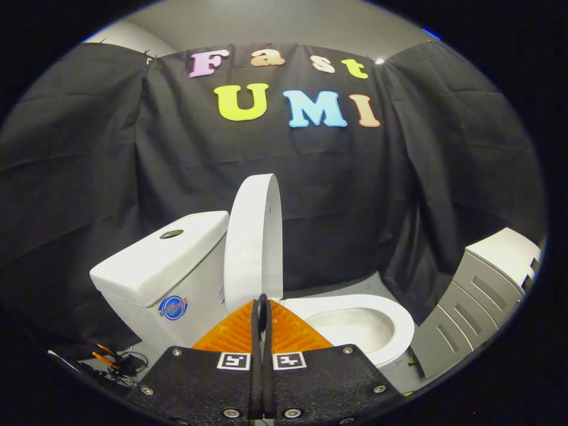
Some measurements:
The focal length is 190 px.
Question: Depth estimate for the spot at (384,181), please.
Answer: 107.7 cm

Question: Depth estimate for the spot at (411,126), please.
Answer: 91.0 cm

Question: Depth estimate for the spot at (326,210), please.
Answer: 102.7 cm

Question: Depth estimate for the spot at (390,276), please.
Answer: 102.3 cm

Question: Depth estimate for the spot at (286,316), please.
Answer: 11.6 cm

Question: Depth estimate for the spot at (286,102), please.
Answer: 94.5 cm

